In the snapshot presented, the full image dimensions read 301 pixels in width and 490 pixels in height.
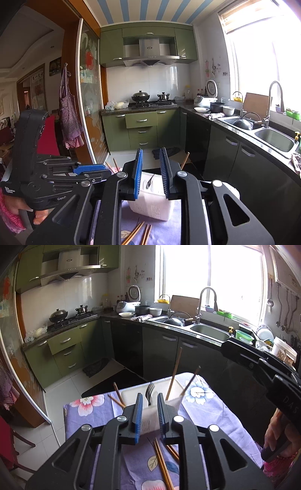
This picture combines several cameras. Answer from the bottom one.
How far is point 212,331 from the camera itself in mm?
993

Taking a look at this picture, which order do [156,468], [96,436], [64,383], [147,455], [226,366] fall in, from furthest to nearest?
[64,383] > [226,366] > [147,455] > [156,468] > [96,436]

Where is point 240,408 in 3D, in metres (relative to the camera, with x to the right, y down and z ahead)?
(0.761, 0.330, 0.709)

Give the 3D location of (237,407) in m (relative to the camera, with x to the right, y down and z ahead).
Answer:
(0.741, 0.327, 0.728)

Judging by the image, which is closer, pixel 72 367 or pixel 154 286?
pixel 154 286

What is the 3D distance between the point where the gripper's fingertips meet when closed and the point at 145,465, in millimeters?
248

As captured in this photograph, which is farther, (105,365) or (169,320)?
(105,365)

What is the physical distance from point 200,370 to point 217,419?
559 mm

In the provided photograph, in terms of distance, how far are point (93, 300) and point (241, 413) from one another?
2695 millimetres

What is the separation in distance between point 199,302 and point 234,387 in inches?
33.87

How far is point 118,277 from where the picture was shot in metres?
1.510

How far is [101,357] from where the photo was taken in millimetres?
1872

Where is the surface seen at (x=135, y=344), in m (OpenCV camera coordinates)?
(-0.155, -0.268, 1.265)

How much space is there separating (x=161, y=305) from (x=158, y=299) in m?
0.108

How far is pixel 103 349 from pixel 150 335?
1.093 m

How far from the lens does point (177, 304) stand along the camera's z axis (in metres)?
1.216

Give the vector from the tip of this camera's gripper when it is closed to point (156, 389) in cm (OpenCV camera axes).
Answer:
(1.7, 1.4, 13.5)

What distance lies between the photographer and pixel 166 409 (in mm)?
93

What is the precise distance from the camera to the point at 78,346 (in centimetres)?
142.9

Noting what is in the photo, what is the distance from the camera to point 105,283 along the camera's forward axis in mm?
1722

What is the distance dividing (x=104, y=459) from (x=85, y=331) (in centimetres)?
173.3

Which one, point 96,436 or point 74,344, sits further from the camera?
point 74,344

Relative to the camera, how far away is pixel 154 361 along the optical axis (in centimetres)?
118.2

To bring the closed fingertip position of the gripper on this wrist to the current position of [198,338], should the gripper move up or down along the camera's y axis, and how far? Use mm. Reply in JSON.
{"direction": "up", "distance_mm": 244}

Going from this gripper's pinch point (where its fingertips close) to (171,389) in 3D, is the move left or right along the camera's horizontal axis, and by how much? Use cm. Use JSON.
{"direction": "right", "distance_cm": 5.2}

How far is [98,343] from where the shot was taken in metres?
1.693

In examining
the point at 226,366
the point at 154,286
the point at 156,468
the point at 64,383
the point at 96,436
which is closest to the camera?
the point at 96,436
